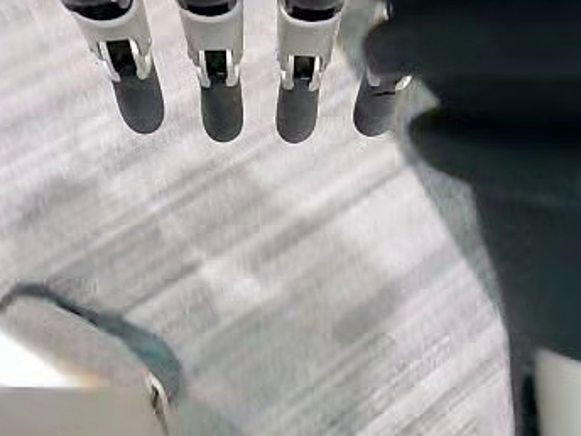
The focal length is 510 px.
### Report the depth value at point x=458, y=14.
0.052m

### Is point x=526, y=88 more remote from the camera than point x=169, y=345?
nope

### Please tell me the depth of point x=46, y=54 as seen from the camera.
0.502m

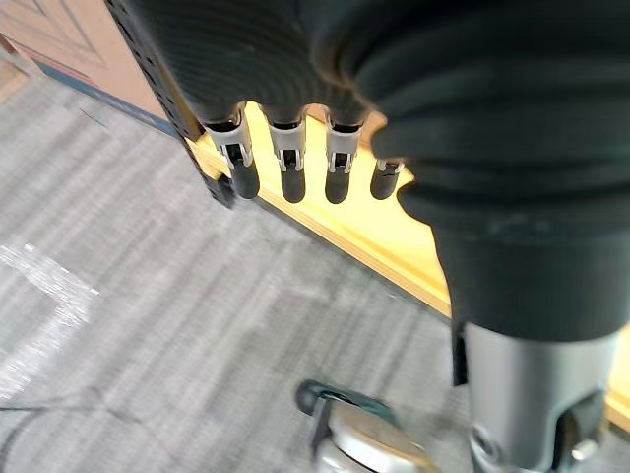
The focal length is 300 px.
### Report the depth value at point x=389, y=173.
0.145m

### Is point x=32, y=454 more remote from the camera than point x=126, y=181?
nope

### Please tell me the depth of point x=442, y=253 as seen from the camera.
0.063m

